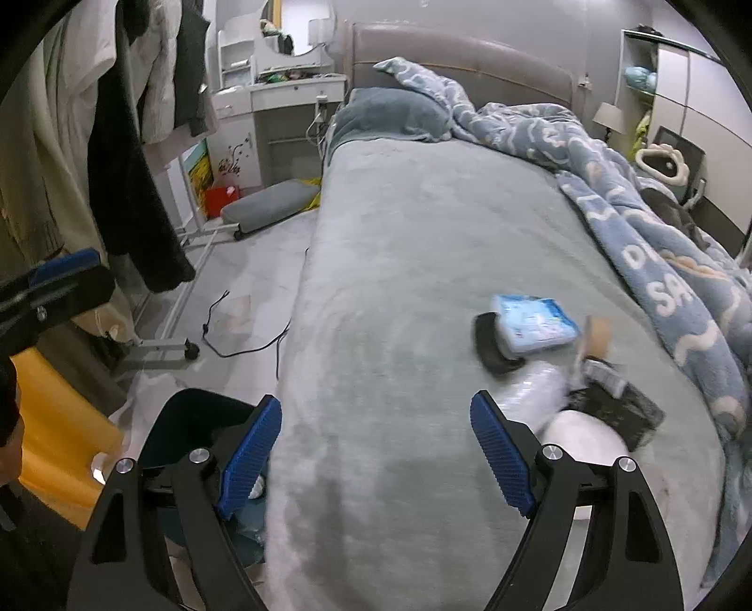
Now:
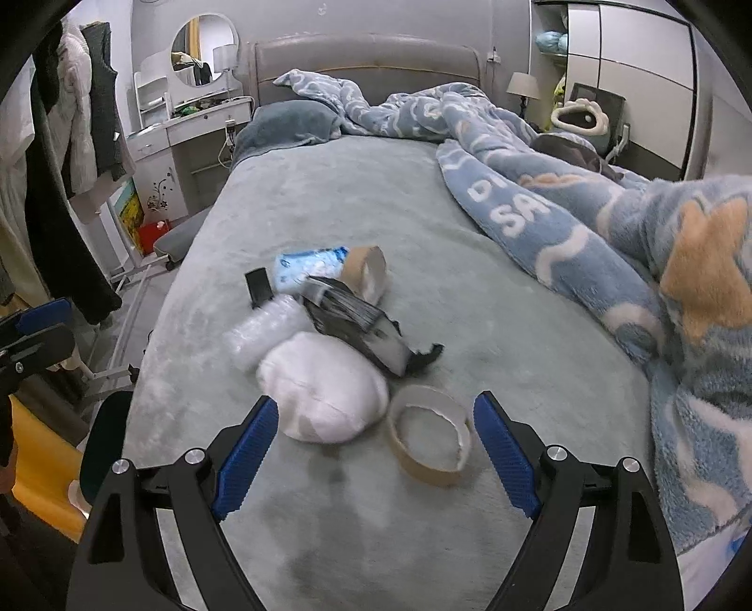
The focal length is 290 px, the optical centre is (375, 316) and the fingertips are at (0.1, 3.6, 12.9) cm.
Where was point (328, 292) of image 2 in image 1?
[627, 387]
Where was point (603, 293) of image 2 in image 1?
[717, 385]
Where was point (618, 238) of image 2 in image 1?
[734, 341]
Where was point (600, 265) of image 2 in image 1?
[721, 361]
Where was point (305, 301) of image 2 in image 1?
[595, 386]
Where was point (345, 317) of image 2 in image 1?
[639, 413]
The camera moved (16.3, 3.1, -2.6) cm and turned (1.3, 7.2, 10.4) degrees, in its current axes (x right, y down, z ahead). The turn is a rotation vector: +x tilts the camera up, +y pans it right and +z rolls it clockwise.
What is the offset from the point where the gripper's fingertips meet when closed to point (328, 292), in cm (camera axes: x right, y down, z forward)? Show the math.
In image 1: (627, 387)
Lens distortion: too large to triangulate
Depth ≈ 15.9 cm
Right of the camera = (x - centre x) * depth / focal length = (328 - 375) * 15.9 / 290 = -2.6 cm
Down from the camera = (y - centre y) * depth / focal length = (292 - 316) * 15.9 / 290 = -1.3 cm
From the fingertips = (right, down, depth) - fingertips = (-2.6, -1.3, 15.9) - (0.1, 3.6, 12.9) = (-2.7, -4.9, 3.0) cm
Is that point where the fingertips would close? no
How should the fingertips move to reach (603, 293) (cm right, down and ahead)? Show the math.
In image 1: (717, 385)
Lens distortion: too large to triangulate
Depth ≈ 20.0 cm
Right of the camera ≈ 20.5 cm
Down from the camera ≈ -2.0 cm
From the fingertips = (right, down, depth) - fingertips = (20.5, -2.0, 20.0) - (0.1, 3.6, 12.9) = (20.4, -5.6, 7.1) cm
Is that point where the fingertips would close? no
